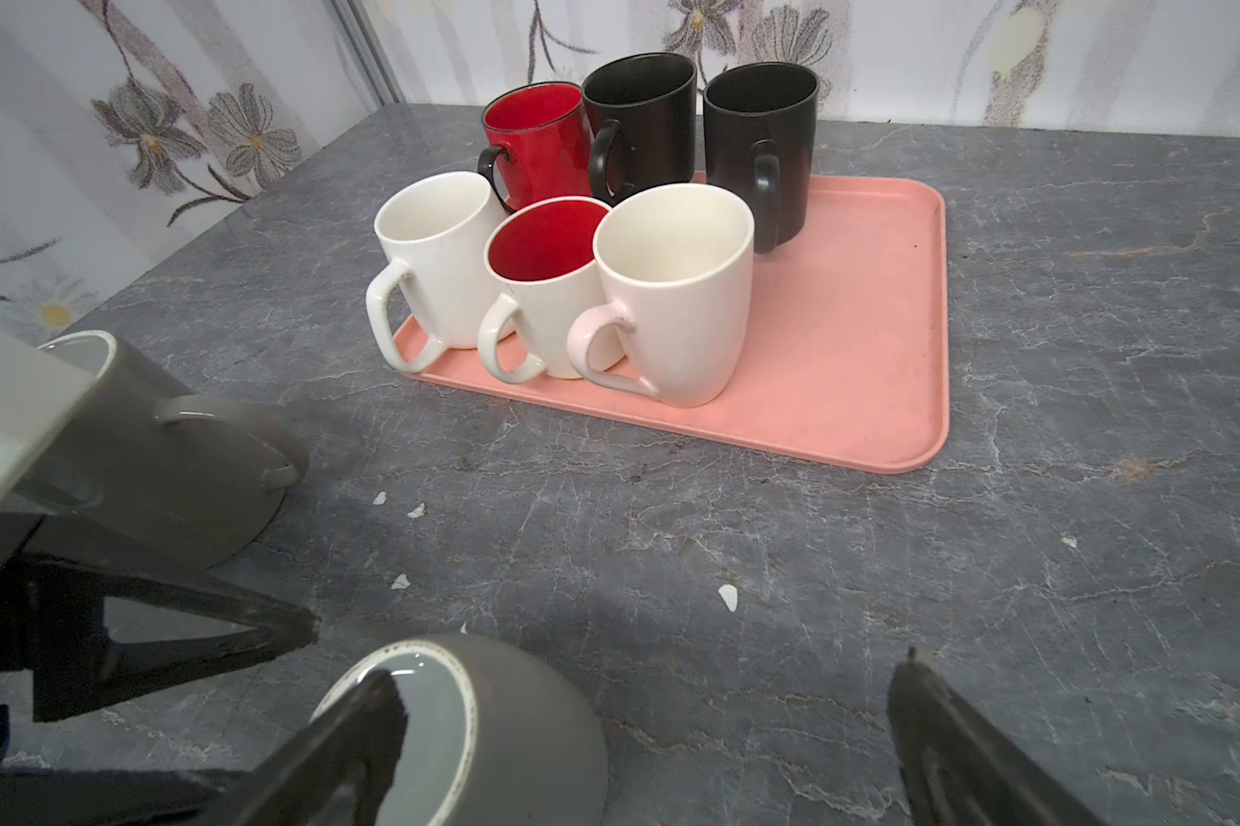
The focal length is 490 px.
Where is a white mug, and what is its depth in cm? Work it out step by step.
Location: (454, 303)
Edge pixels: (428, 367), (440, 174)
Span in the image = √((440 − 428)² + (367 − 174)²) = 193 px
Physical span ≈ 13.0 cm
Depth = focal length × physical span ÷ span in the image = 490 × 13.0 ÷ 193 = 33.0 cm
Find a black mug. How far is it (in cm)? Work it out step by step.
Location: (749, 92)
Edge pixels: (705, 152), (811, 161)
Span in the image = √((811 − 705)² + (161 − 152)²) = 106 px
Physical span ≈ 7.5 cm
Depth = focal length × physical span ÷ span in the image = 490 × 7.5 ÷ 106 = 34.7 cm
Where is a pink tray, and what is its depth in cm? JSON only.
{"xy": [835, 393], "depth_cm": 30.0}
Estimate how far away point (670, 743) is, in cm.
21.0
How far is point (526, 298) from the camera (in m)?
0.281
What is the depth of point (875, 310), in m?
0.334
